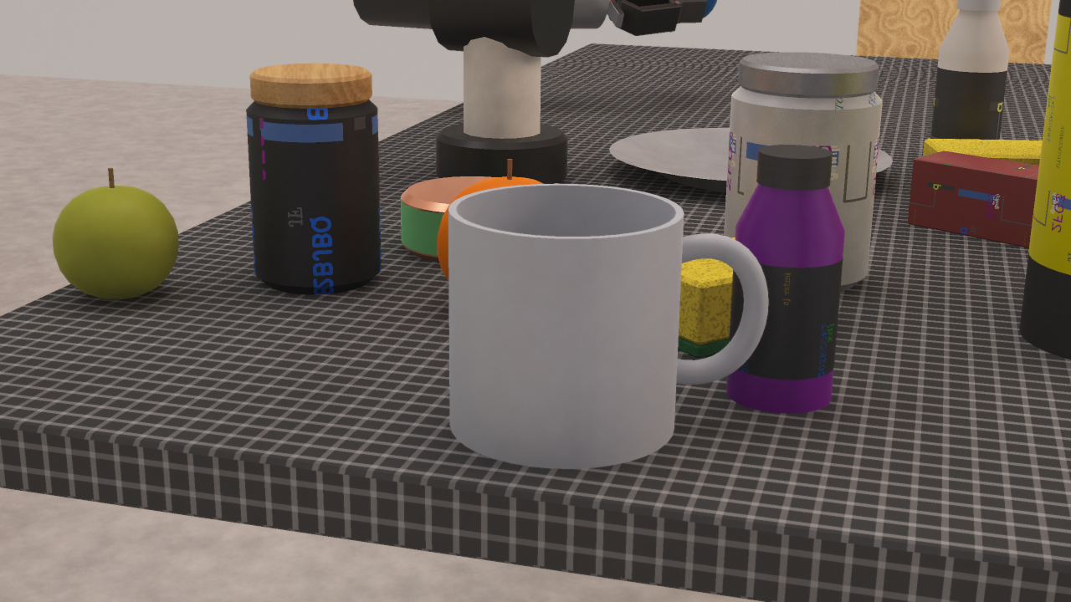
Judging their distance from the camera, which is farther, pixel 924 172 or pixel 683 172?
pixel 683 172

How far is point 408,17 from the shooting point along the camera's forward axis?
121.2 cm

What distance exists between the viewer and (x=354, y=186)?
0.715 m

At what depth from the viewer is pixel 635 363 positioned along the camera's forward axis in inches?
20.29

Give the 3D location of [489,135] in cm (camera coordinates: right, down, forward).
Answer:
(-3.2, -11.7, 97.3)

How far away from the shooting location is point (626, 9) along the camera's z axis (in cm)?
124.9

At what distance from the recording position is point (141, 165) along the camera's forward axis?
437.3cm

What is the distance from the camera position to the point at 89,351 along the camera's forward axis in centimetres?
63.9

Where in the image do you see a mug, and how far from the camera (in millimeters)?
(577, 322), 502 millimeters

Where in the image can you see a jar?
(314, 177)

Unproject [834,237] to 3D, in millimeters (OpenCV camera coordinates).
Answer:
(121, -26, 559)

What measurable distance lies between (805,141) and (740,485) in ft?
0.847

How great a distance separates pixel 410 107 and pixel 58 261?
487.0 cm

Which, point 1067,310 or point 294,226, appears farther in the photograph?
point 294,226

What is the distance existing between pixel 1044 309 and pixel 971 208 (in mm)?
216

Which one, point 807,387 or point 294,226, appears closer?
point 807,387

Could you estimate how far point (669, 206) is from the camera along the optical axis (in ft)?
1.793

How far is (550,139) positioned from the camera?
3.193 ft

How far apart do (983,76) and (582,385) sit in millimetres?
597
